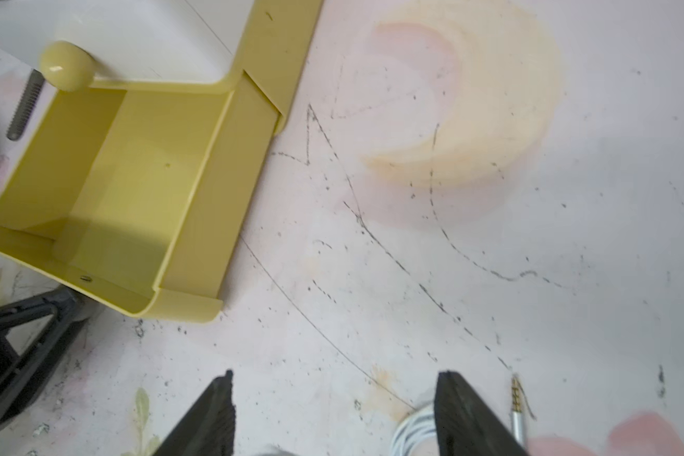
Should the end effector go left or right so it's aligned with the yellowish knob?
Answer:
Left.
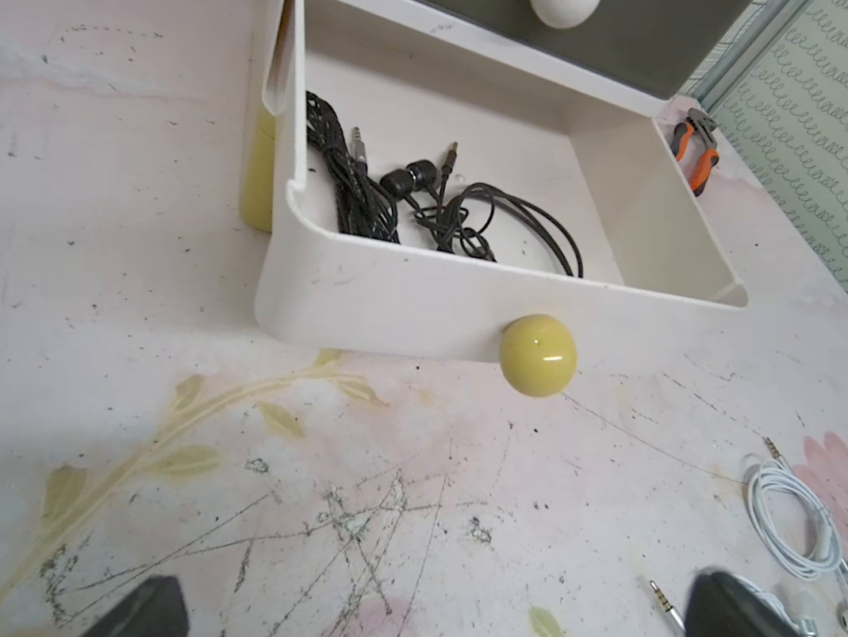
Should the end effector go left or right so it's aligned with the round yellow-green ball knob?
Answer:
Right.
